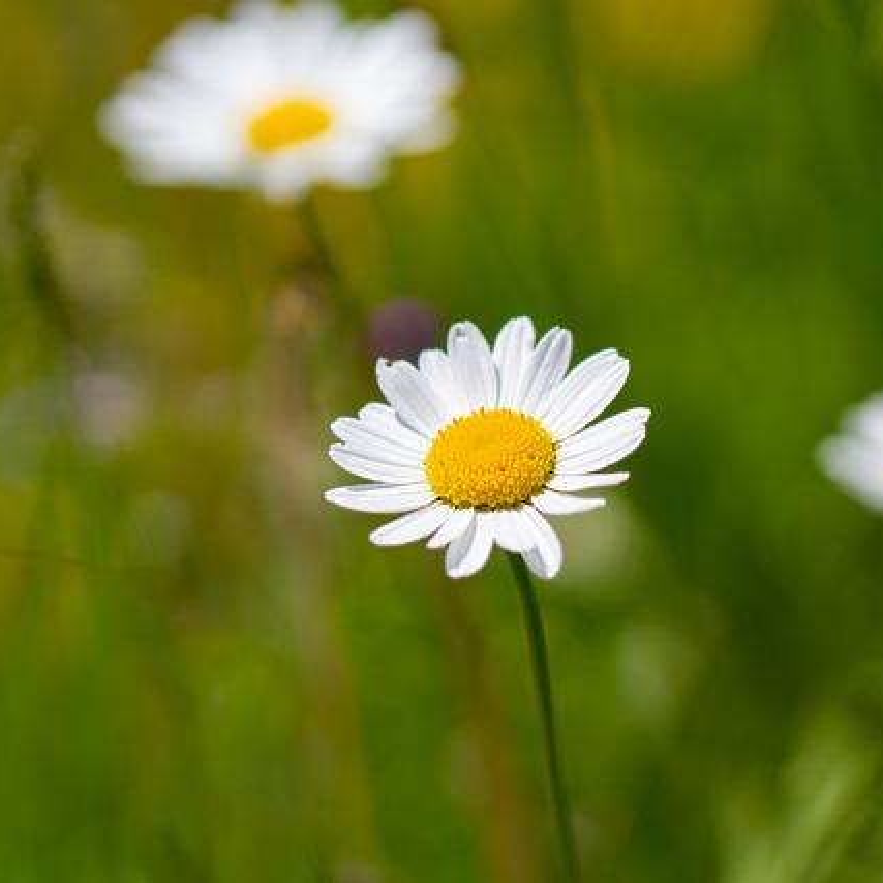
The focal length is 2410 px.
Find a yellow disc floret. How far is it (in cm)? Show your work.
Location: (491, 460)
Opposite edges: (427, 470), (555, 447)
Size in pixels = √((555 - 427)² + (470 - 447)²) = 130 px
True size ≈ 1.7 cm
Depth = focal length × true size / size in pixels = 2410 × 1.7 / 130 = 31.5 cm
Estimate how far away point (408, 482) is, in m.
0.32
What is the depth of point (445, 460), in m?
0.32
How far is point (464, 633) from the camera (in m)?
0.44
